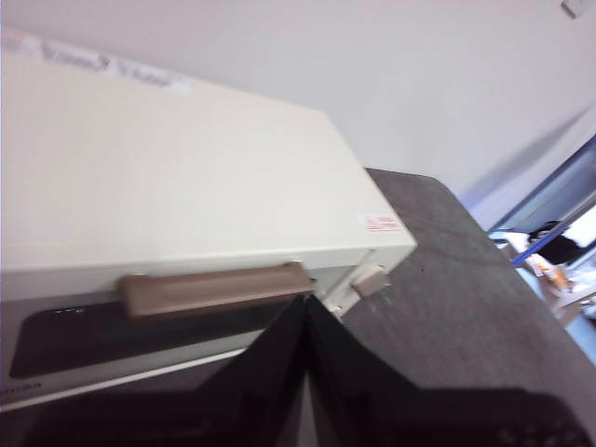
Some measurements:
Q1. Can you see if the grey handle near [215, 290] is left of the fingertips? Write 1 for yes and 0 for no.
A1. 1

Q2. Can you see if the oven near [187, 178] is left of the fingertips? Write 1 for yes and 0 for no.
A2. 1

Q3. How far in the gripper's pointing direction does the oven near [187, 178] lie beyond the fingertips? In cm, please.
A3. 18.2 cm

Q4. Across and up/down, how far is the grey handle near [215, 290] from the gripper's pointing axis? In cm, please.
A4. 5.6 cm to the left, then 5.9 cm down

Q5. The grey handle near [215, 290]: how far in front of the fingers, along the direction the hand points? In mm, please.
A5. 125 mm

